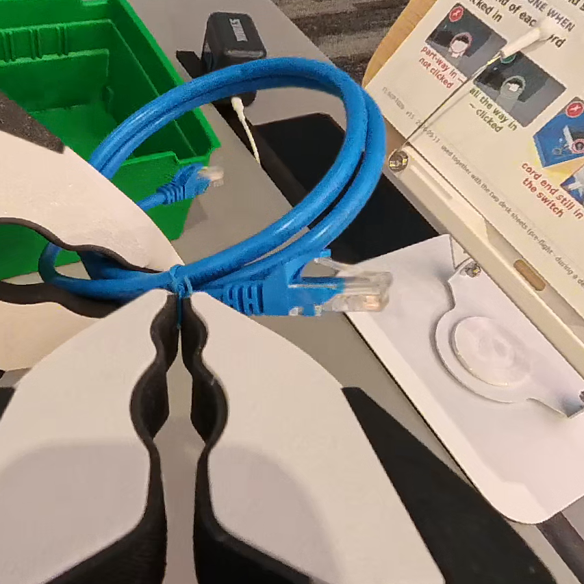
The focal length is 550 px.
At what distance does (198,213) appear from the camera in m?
0.476

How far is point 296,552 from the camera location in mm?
68

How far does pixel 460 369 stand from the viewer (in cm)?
44.4

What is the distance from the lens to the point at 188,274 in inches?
5.79

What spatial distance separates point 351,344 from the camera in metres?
0.438

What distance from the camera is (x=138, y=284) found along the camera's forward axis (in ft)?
0.501

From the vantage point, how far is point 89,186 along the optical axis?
0.151 meters

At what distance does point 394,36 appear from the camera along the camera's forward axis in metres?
0.371

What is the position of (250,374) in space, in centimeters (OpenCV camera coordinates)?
(-0.8, 1.5, 9.8)

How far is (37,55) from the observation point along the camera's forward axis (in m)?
0.461
